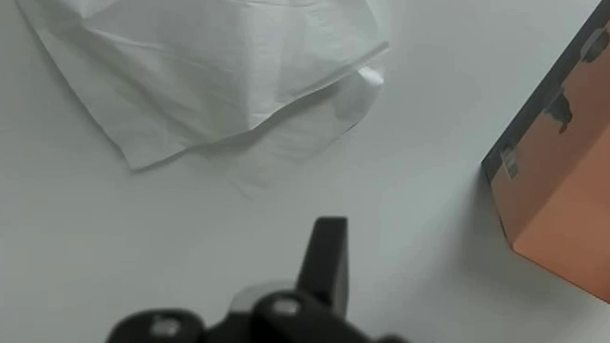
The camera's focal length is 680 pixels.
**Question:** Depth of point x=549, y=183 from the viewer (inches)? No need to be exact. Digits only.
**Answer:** 15

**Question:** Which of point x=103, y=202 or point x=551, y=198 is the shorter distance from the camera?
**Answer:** point x=551, y=198

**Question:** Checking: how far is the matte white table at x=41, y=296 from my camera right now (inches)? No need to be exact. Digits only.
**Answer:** 23

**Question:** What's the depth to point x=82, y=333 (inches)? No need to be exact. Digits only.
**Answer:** 23

